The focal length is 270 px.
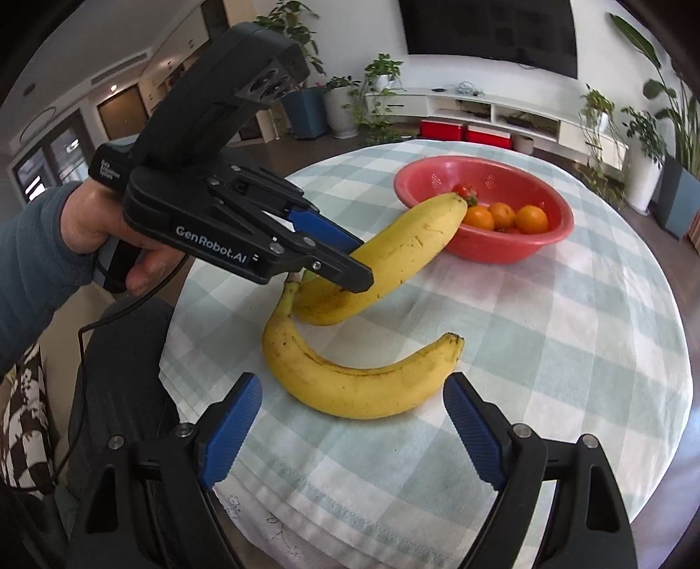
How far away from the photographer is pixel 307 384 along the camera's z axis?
0.163 m

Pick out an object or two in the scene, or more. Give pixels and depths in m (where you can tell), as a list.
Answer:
- dark trousers (118, 377)
- cloth (365, 452): 0.152 m
- red bowl (538, 237): 0.169 m
- low white shelf (503, 114): 1.398 m

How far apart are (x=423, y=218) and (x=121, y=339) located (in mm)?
312

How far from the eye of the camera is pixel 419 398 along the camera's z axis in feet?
0.505

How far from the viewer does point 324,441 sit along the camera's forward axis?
0.527 feet

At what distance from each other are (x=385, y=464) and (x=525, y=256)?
0.213 meters

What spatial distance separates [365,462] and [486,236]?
17.8 centimetres

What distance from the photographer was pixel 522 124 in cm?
131.5

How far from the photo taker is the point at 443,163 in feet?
0.961

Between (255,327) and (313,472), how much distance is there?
0.139 metres

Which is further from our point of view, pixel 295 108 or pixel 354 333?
pixel 295 108

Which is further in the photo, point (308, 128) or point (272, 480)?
point (308, 128)

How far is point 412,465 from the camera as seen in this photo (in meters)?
0.142

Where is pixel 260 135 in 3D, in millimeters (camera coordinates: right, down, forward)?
(-1067, -1980, 2571)

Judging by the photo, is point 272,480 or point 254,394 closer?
point 254,394

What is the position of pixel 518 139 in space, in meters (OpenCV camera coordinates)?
(1.219, -1.200, 1.403)

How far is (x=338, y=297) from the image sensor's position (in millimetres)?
185

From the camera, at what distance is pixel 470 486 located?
0.408 ft
